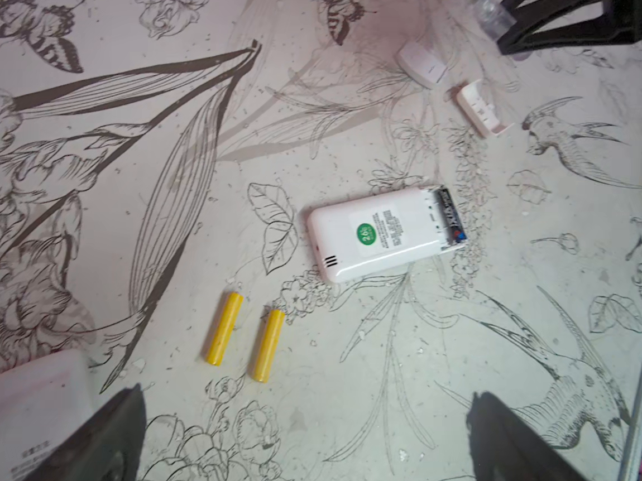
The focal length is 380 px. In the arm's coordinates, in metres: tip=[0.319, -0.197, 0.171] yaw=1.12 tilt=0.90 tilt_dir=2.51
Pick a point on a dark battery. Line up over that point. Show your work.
Dark battery: at (450, 220)
Where the gripper would land: (242, 393)
Error right in the picture: about 0.161 m
Error up in the picture: about 0.117 m
Picture right, in the arm's axes = (cos(yaw), sin(yaw)) = (cos(1.12), sin(1.12)) = (0.436, 0.900)
Picture up, in the arm's axes = (-sin(yaw), cos(yaw)) = (-0.900, 0.436)
Move = error right * picture right + error up * picture up = 0.161 * (0.436, 0.900) + 0.117 * (-0.900, 0.436) = (-0.035, 0.196) m
New position = tip + move = (0.319, -0.197) + (-0.035, 0.196) = (0.284, -0.001) m
Length of the move = sqrt((-0.035)^2 + 0.196^2) = 0.199 m
Lined up before the move (within 0.02 m)? 0.199 >= 0.02, so no
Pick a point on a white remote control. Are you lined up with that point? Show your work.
White remote control: at (382, 234)
Where the gripper would land: (242, 393)
Error right in the picture: about 0.097 m
Error up in the picture: about 0.100 m
Picture right, in the arm's axes = (cos(yaw), sin(yaw)) = (cos(1.12), sin(1.12)) = (0.436, 0.900)
Picture up, in the arm's axes = (-sin(yaw), cos(yaw)) = (-0.900, 0.436)
Move = error right * picture right + error up * picture up = 0.097 * (0.436, 0.900) + 0.100 * (-0.900, 0.436) = (-0.048, 0.131) m
New position = tip + move = (0.319, -0.197) + (-0.048, 0.131) = (0.271, -0.066) m
Length of the move = sqrt((-0.048)^2 + 0.131^2) = 0.140 m
Lined up (within 0.02 m)? 0.140 >= 0.02, so no
